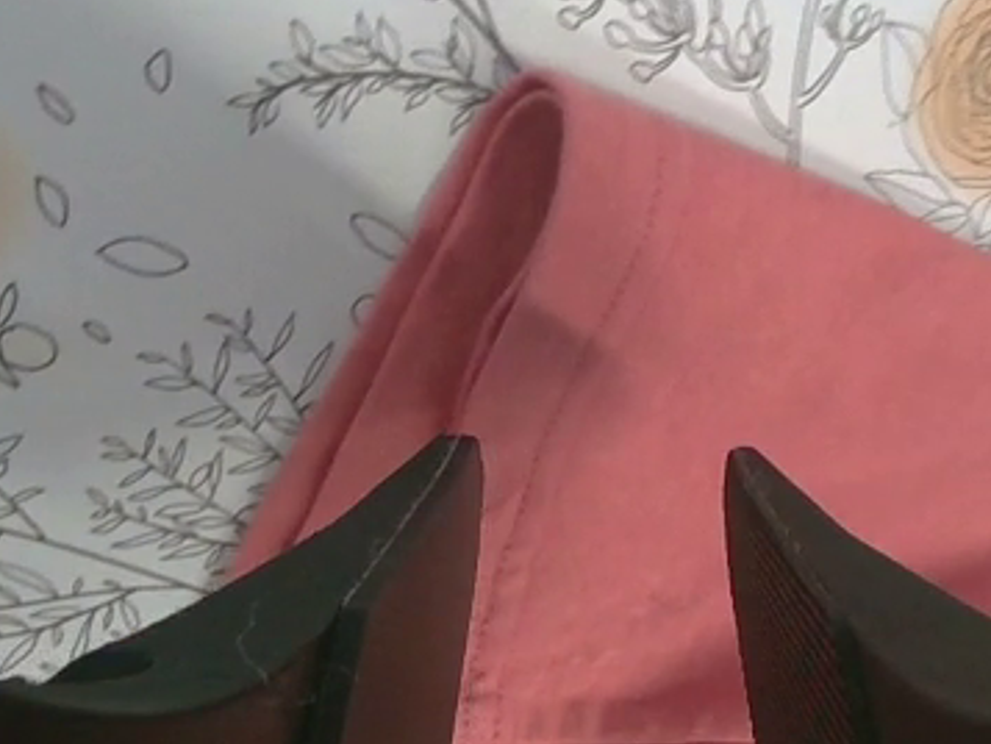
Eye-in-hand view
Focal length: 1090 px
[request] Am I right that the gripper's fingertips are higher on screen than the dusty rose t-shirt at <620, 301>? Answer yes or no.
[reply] No.
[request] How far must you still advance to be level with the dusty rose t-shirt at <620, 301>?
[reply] Along where the gripper points, the separation between its tips and the dusty rose t-shirt at <620, 301> is 0.9 inches.
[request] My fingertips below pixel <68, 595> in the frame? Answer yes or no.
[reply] No.
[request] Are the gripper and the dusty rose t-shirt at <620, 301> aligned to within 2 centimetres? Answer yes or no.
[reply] yes
